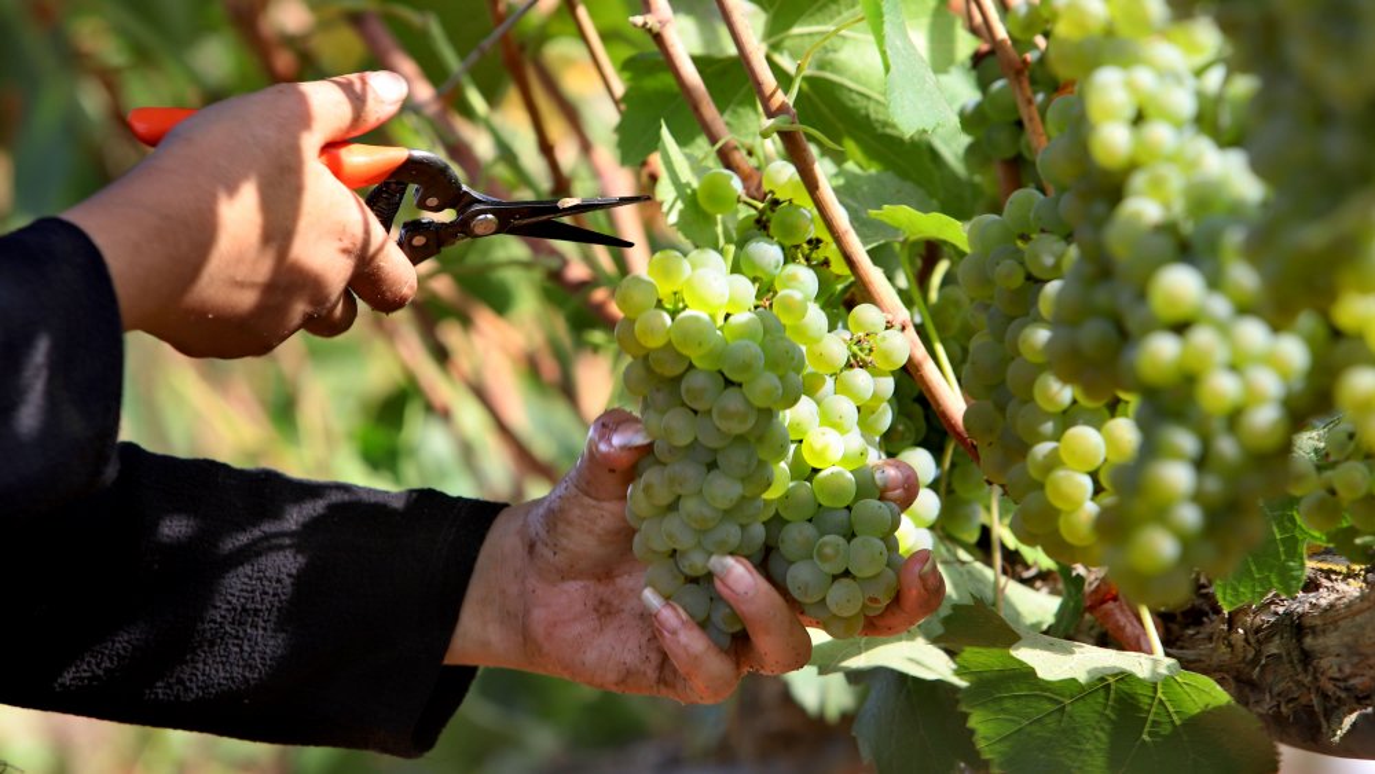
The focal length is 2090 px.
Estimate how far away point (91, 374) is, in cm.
61.2
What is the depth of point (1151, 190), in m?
0.514
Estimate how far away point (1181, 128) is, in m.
0.525
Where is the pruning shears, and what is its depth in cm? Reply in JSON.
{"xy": [429, 194], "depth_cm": 73.1}
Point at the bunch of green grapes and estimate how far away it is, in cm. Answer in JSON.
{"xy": [761, 419], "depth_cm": 64.3}
